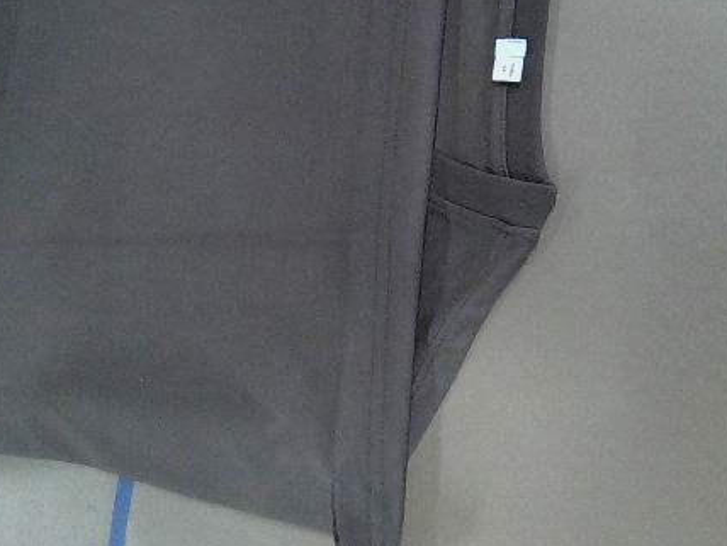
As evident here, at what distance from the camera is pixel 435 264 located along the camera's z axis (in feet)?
1.094

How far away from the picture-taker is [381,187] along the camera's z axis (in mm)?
347

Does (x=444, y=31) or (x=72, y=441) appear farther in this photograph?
(x=72, y=441)

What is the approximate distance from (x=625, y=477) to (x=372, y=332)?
118 millimetres

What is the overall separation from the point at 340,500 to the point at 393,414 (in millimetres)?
43

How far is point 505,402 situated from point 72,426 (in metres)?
0.220

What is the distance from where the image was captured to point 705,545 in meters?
0.281

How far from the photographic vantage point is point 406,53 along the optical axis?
349mm

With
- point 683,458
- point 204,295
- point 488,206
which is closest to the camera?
point 683,458

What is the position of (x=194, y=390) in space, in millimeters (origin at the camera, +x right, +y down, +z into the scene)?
(-79, 55, 376)

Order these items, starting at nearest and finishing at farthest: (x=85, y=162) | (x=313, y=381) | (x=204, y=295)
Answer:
(x=313, y=381) < (x=204, y=295) < (x=85, y=162)

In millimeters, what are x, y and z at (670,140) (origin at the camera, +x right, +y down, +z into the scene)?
(119, -52, 298)

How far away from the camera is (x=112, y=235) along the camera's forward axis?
41.0cm

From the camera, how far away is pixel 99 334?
15.96 inches

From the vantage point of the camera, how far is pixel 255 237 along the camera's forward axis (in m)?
0.373

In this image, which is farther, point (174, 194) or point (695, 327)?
point (174, 194)

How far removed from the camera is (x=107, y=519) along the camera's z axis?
38.4 cm

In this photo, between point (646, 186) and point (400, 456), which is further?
point (400, 456)

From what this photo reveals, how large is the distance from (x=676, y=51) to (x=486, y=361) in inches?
5.70

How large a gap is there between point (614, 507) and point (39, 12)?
15.47 inches

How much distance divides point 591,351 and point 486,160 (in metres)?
0.090

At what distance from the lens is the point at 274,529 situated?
0.355 m

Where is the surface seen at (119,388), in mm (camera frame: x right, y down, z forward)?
(-119, 56, 394)
